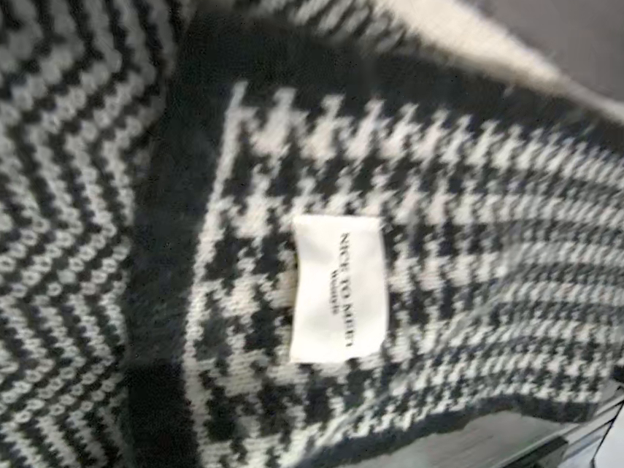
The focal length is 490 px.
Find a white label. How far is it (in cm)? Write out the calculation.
Pixel: (340, 306)
Opposite edges: (337, 360), (342, 216)
Size in pixels = sqrt((342 - 337)^2 + (360 - 216)^2) = 144 px
Real size: about 5.1 cm
Depth = focal length * real size / size in pixels = 490 * 5.1 / 144 = 17.4 cm
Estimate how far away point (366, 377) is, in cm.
19.6
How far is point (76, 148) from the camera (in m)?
0.122
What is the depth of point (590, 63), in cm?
25.0
